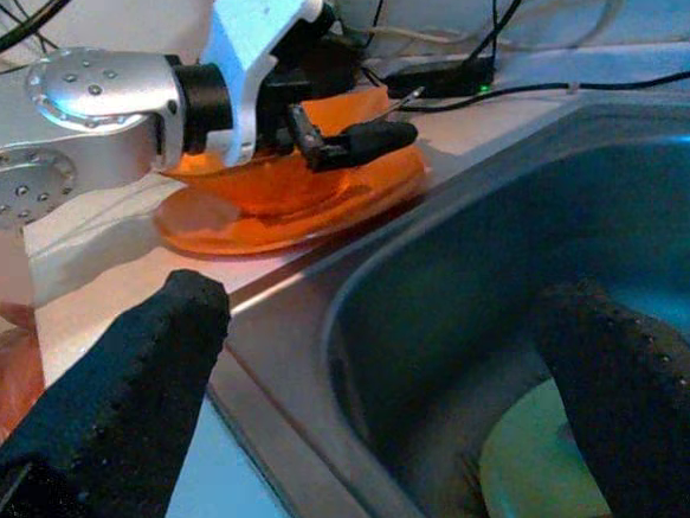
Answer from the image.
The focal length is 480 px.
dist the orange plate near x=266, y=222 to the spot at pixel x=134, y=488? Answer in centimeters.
31.3
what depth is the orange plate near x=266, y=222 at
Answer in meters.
0.371
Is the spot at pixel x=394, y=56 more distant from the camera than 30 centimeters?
Yes
